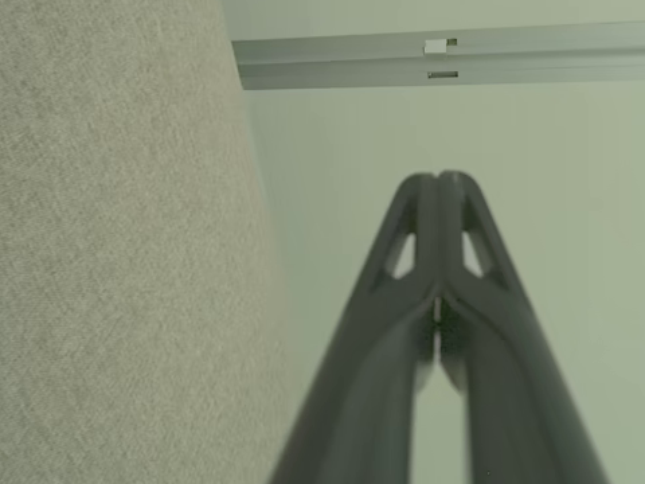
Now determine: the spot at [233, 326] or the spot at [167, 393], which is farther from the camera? spot at [233, 326]
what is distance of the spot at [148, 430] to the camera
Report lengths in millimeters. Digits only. 294
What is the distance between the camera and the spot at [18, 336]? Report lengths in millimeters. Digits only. 215
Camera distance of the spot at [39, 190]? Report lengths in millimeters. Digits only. 222
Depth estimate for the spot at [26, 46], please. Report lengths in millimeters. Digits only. 213
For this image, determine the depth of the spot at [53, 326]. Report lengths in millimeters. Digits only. 232
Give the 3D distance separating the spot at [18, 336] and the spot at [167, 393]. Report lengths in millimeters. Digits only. 105
